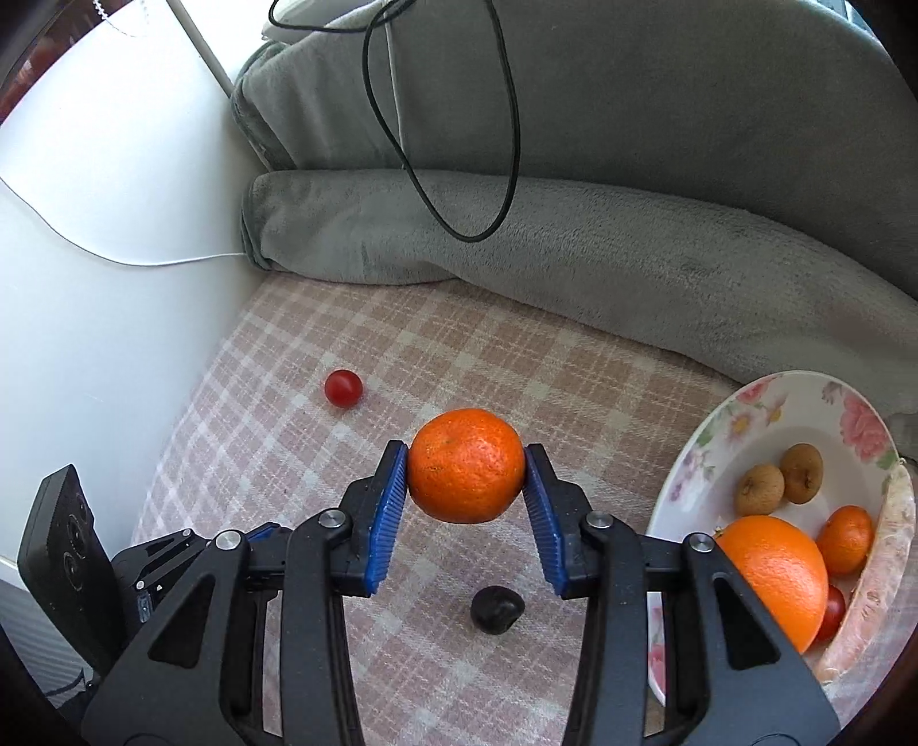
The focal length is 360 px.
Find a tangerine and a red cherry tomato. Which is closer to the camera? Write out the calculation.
Tangerine: pixel (466, 462), depth ≈ 10.2 cm
Red cherry tomato: pixel (342, 384), depth ≈ 21.7 cm
Compare the depths: 10.2 < 21.7
Answer: tangerine
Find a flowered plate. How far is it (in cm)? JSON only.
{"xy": [683, 501], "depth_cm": 11.9}
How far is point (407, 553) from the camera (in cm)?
16.9
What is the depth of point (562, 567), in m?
0.064
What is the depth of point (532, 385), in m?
0.197
